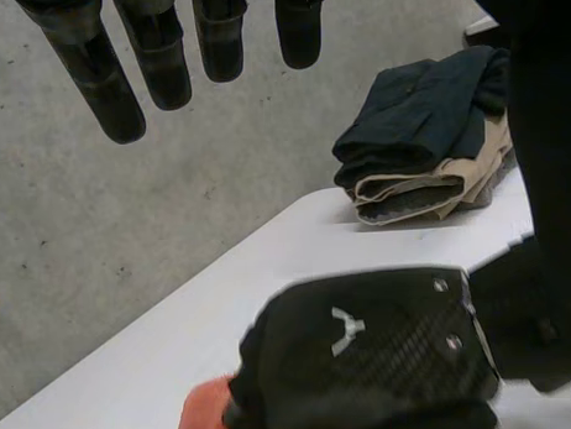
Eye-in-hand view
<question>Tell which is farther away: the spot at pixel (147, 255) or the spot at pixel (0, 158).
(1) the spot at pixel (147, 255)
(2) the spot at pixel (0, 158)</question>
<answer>1</answer>
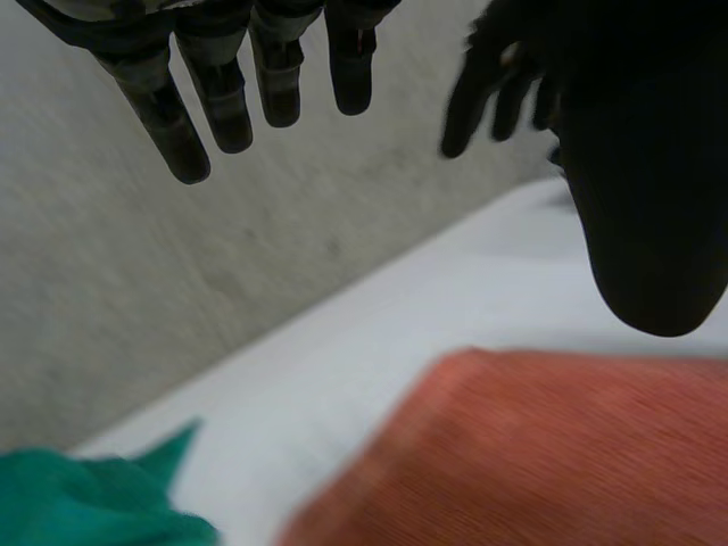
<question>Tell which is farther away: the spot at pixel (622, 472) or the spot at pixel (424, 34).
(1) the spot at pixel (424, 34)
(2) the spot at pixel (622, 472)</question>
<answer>1</answer>
